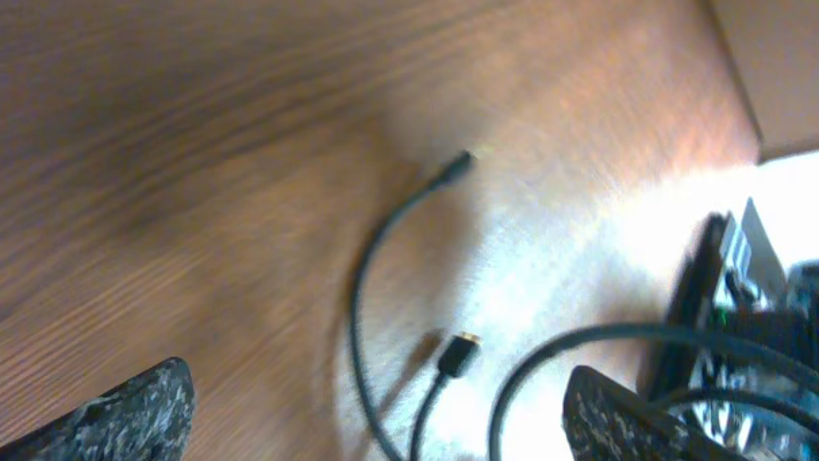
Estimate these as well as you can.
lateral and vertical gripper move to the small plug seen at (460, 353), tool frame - right 2 in, then down 4 in
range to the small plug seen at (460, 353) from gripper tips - 6 in
